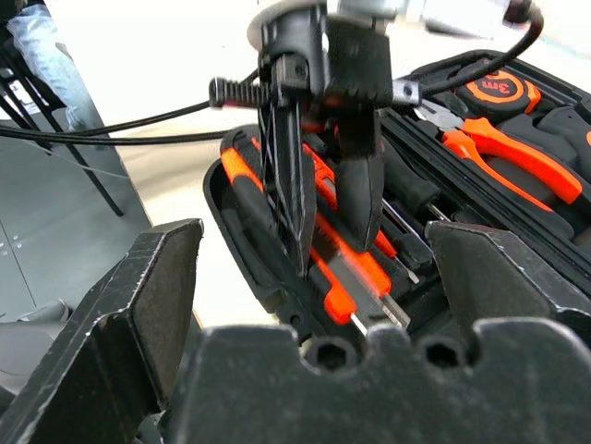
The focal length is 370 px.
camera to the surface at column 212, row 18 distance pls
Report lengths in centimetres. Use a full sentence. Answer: The surface at column 212, row 18 lies at roughly 42.9 centimetres from the camera.
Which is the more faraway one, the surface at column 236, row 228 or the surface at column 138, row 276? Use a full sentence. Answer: Of the surface at column 236, row 228 and the surface at column 138, row 276, the more remote from the camera is the surface at column 236, row 228.
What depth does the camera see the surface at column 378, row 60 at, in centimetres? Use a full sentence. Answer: The camera is separated from the surface at column 378, row 60 by 15.1 centimetres.
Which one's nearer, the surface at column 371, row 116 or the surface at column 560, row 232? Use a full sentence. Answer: Checking the surface at column 371, row 116 against the surface at column 560, row 232, the one with less depth is the surface at column 371, row 116.
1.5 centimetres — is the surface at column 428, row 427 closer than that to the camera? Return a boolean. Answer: False
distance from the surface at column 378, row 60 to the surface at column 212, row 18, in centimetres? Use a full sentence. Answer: A straight line from the surface at column 378, row 60 to the surface at column 212, row 18 would be 35.1 centimetres long.
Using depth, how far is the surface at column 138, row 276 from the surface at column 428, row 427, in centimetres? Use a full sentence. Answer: Going straight from the surface at column 138, row 276 to the surface at column 428, row 427 covers 5.0 centimetres.
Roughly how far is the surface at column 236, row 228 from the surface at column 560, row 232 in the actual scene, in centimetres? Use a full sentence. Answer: The distance separating the surface at column 236, row 228 and the surface at column 560, row 232 is roughly 18.7 centimetres.
